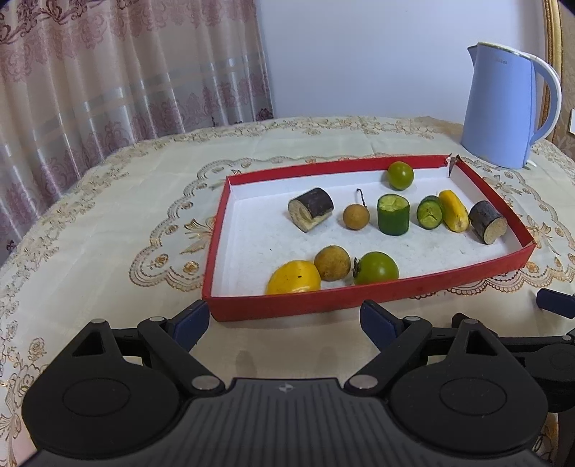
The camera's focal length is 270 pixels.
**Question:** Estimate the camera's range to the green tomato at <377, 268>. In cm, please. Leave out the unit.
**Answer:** 19.4

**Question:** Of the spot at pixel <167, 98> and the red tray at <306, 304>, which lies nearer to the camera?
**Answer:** red tray at <306, 304>

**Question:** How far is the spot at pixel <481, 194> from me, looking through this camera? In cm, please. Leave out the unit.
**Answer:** 27.1

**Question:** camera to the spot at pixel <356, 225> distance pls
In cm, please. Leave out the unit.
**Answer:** 26.3

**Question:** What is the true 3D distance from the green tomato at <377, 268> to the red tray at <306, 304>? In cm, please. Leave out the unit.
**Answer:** 6.0

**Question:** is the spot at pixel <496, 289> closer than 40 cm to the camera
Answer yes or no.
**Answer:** Yes

